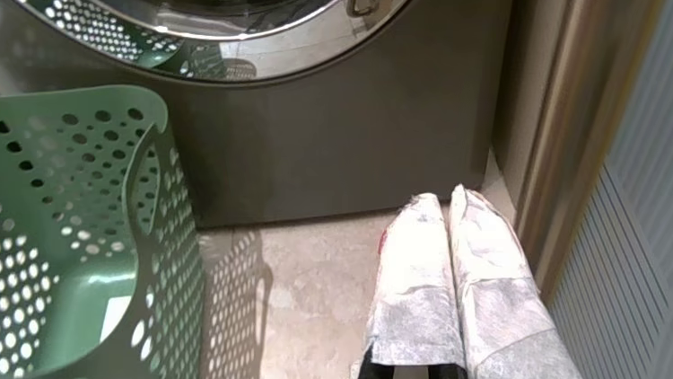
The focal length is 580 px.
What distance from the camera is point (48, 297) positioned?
2.874 ft

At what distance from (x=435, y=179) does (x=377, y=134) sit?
141 millimetres

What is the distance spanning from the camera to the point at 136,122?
77.3cm

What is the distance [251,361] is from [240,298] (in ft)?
0.361

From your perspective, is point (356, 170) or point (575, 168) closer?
point (575, 168)

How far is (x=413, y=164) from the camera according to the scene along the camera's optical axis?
89.0cm

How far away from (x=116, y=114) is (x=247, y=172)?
0.194 m

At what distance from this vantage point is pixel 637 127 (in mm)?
372

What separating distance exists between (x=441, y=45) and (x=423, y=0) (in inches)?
2.65

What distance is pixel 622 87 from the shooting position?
1.243 ft

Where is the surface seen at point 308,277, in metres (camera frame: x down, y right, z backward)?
(0.138, -0.042, -0.911)

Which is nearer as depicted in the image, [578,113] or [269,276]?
[578,113]

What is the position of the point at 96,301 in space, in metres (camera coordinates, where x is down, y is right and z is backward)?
(0.169, -0.358, -0.902)

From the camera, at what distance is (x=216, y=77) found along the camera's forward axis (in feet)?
2.442

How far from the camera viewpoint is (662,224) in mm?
352

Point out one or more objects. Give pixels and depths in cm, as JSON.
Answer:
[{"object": "green laundry basket", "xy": [46, 204], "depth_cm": 84.1}]

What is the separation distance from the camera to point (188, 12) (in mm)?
694
